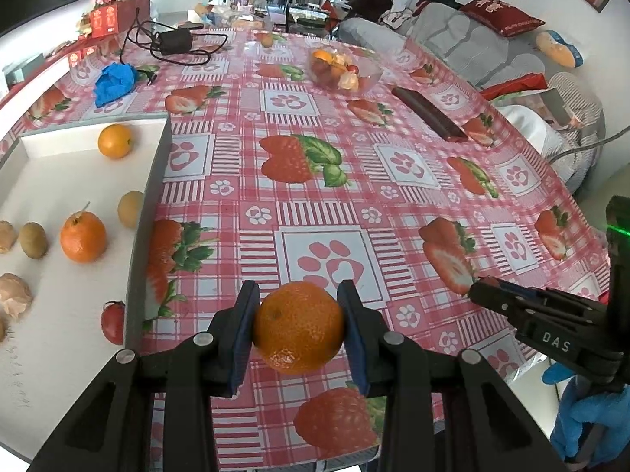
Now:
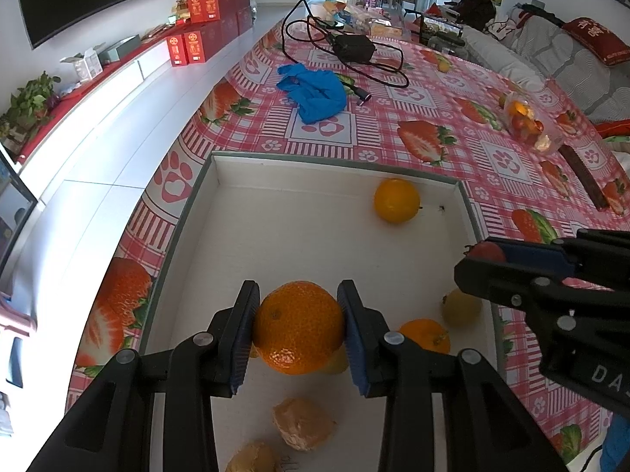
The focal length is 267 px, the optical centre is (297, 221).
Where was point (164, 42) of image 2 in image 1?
[65, 59]
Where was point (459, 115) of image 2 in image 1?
[250, 74]
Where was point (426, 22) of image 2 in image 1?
[291, 12]
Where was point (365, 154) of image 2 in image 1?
hidden
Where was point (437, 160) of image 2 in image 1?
[191, 110]
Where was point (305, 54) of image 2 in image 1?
[138, 55]
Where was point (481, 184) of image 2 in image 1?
[231, 120]
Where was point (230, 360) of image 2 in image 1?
on the gripper
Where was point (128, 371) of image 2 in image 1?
on the gripper
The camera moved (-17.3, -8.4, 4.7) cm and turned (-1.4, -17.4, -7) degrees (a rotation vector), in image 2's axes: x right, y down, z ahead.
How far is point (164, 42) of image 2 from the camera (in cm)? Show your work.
In image 1: (65, 59)
Lens distortion: too large to triangulate
Estimated depth ≈ 152.5 cm
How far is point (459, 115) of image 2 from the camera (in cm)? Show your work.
In image 1: (250, 74)
Lens distortion: too large to triangulate
Estimated depth ≈ 31.9 cm
